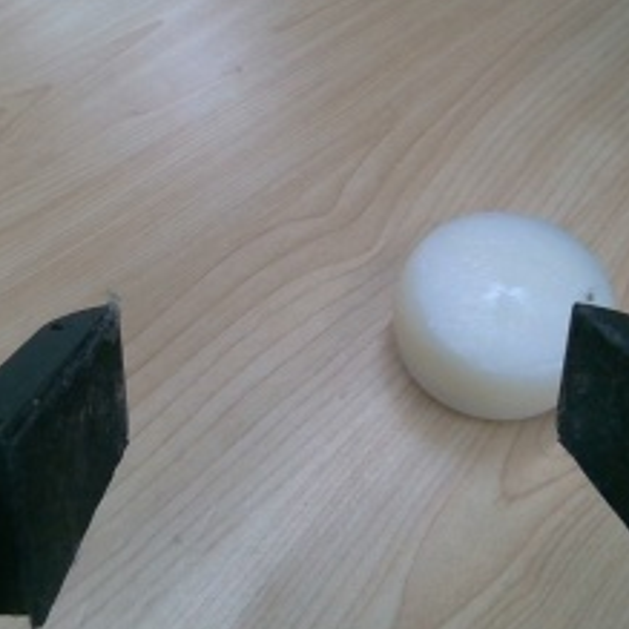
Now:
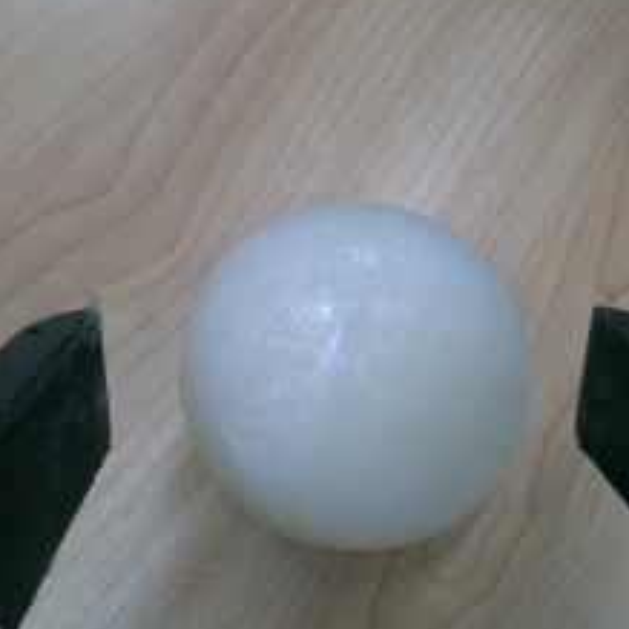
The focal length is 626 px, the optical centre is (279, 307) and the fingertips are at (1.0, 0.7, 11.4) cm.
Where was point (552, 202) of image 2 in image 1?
[623, 243]
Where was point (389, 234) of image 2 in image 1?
[531, 231]
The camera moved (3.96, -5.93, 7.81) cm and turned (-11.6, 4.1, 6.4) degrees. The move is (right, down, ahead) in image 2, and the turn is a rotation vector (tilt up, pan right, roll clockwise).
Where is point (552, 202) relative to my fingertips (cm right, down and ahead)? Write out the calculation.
Match in image 1: (623, 243)
Lens distortion: small
With the camera's turn undone = (623, 243) rotated by (11.6, -4.1, -6.4) degrees = (565, 79)
Parallax in y = 79 - 202 = -123 px
Pixels from centre = 79 - 307 = -228 px
Depth = (focal length * move down - pixels from centre * move ahead) / parallax = (626 * (-5.93) - (-228) * 7.81) / (-123) = (-3712.18 - (-1780.68)) / (-123) = -1931.5 / (-123) = 15.7 cm
Right of the camera = (x - centre x) * depth / focal length = (552 - 279) * 15.7 / 626 = 6.8 cm
Down from the camera = (y - centre y) * depth / focal length = (202 - 307) * 15.7 / 626 = -2.6 cm
From the fingertips = (right, down, depth) - fingertips = (6.8, -2.6, 15.7) - (1.0, 0.7, 11.4) = (5.8, -3.3, 4.3) cm
Between the fingers? no
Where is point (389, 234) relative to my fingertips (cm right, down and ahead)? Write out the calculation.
Match in image 1: (531, 231)
Lens distortion: small
With the camera's turn undone = (531, 231) rotated by (11.6, -4.1, -6.4) degrees = (474, 75)
Parallax in y = 75 - 234 = -159 px
Pixels from centre = 75 - 307 = -232 px
Depth = (focal length * move down - pixels from centre * move ahead) / parallax = (626 * (-5.93) - (-232) * 7.81) / (-159) = (-3712.18 - (-1811.92)) / (-159) = -1900.26 / (-159) = 12.0 cm
Right of the camera = (x - centre x) * depth / focal length = (389 - 279) * 12.0 / 626 = 2.1 cm
Down from the camera = (y - centre y) * depth / focal length = (234 - 307) * 12.0 / 626 = -1.4 cm
From the fingertips = (right, down, depth) - fingertips = (2.1, -1.4, 12.0) - (1.0, 0.7, 11.4) = (1.1, -2.1, 0.6) cm
Between the fingers? no
